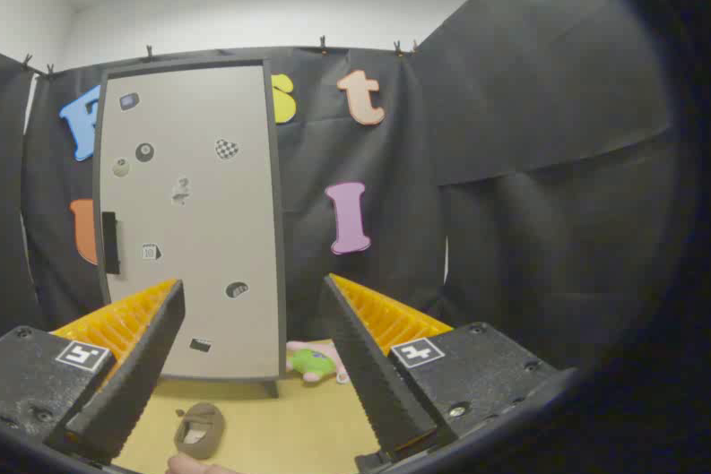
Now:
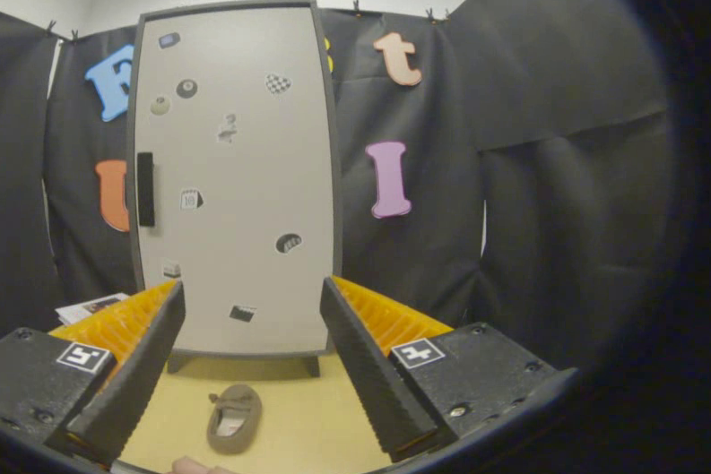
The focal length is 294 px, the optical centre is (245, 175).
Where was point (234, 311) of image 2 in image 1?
[193, 343]
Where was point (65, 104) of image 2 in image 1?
[41, 140]
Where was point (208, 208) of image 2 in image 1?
[165, 259]
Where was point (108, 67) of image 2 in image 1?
[81, 106]
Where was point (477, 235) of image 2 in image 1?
[439, 265]
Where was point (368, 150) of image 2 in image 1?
[328, 191]
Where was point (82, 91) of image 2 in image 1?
[57, 129]
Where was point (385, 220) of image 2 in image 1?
[344, 256]
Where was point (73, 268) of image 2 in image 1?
[53, 296]
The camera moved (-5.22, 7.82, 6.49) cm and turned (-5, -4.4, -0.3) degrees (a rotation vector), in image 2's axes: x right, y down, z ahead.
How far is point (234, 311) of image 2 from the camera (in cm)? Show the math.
Same point in image 1: (193, 343)
Lens distortion: too large to triangulate
Depth ≈ 50.0 cm
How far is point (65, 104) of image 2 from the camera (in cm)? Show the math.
Same point in image 1: (41, 140)
Lens distortion: too large to triangulate
Depth ≈ 109.4 cm
